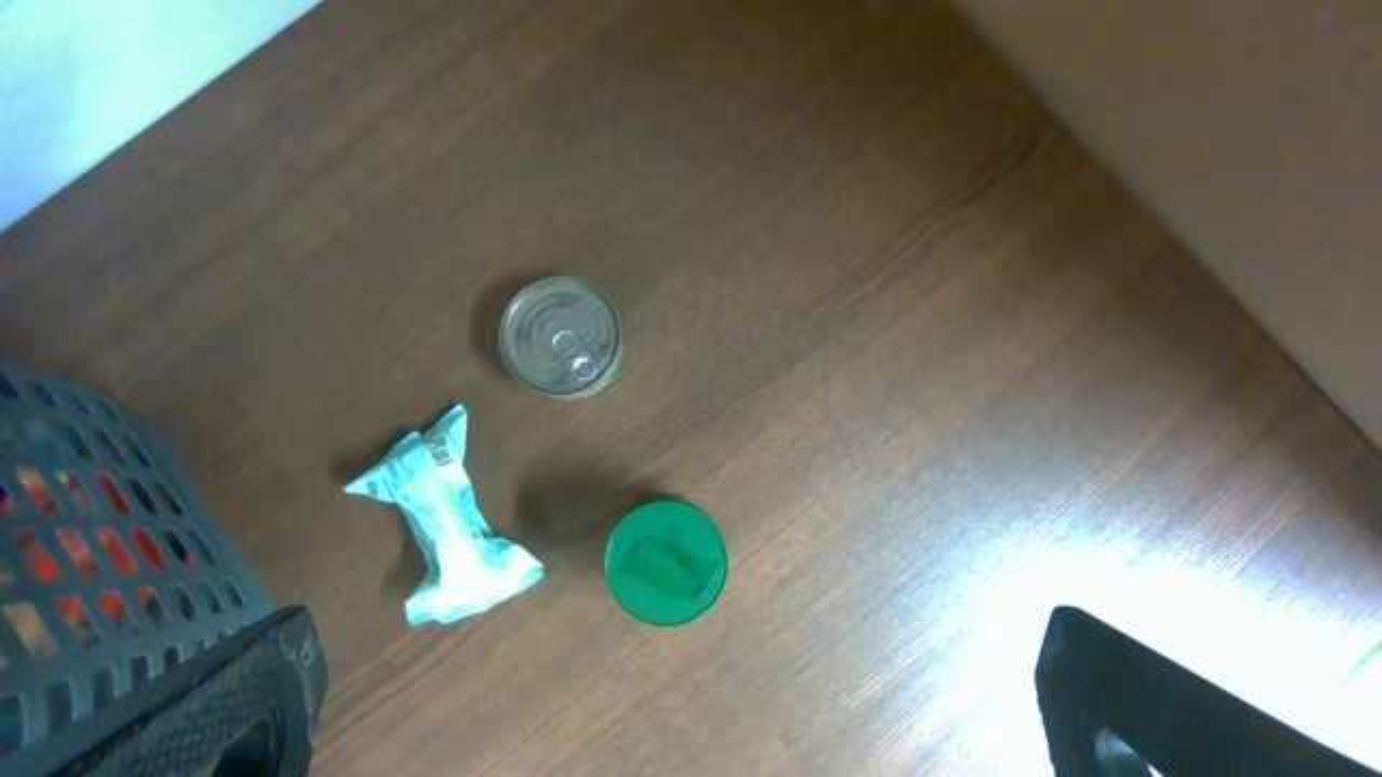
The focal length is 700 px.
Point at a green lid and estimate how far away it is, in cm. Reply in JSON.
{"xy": [664, 553], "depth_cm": 37.1}
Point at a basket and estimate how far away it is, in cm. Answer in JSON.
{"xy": [132, 585], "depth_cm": 33.1}
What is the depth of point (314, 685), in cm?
9.3
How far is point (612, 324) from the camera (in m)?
0.44
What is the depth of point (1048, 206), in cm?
48.8
